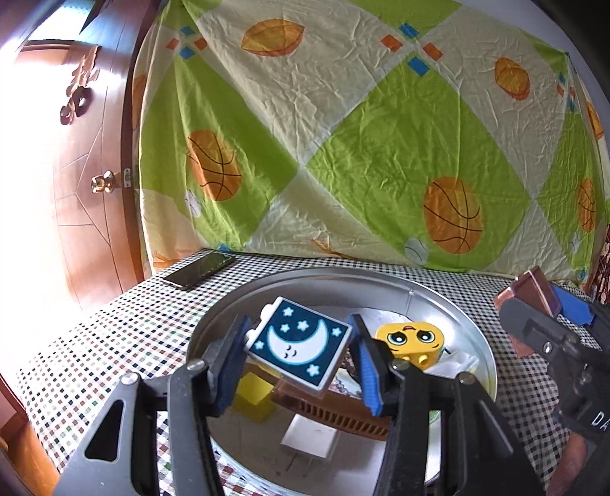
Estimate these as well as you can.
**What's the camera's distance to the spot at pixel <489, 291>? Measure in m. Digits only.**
0.360

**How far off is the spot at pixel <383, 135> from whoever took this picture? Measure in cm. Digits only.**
36.5

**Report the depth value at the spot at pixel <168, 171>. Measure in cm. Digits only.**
48.1

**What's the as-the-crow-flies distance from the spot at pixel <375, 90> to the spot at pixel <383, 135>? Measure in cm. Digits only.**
9.2

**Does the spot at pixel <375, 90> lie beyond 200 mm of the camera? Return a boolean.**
True

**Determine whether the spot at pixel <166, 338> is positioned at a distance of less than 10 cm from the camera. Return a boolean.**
False

